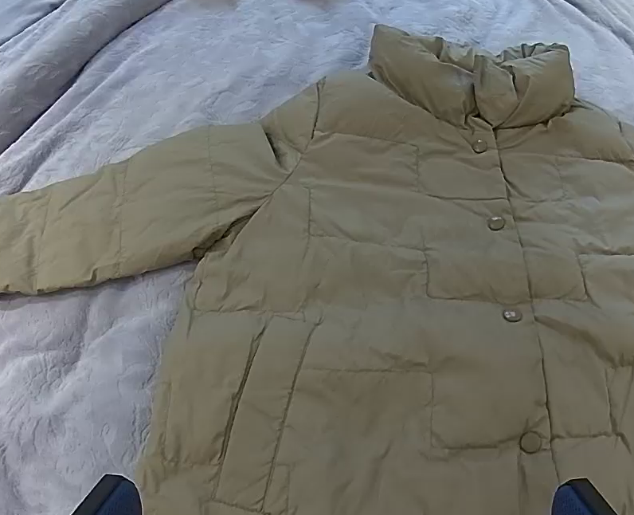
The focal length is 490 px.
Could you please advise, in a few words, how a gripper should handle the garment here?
Grasp the fabric gently, avoiding snags.
Which is farther from the spot the photo was taken from, the spot at pixel (x=453, y=54) or the spot at pixel (x=292, y=336)?
spot at pixel (x=453, y=54)
Find the distance between the spot at pixel (x=381, y=399) and the camera. In m, please. Number only.
0.345
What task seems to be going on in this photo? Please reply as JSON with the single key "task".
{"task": "handling a garment laid out flat, possibly to fold it"}
i need the depth for the khaki jacket seen at (x=443, y=368)
In m, please. Number only.
0.347
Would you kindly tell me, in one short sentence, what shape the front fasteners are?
The fasteners are round.
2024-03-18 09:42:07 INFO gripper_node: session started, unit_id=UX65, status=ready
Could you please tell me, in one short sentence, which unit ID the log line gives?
The unit ID in the log line is UX65.
Give me the depth of the spot at pixel (x=577, y=403). In m, please. Number only.
0.315
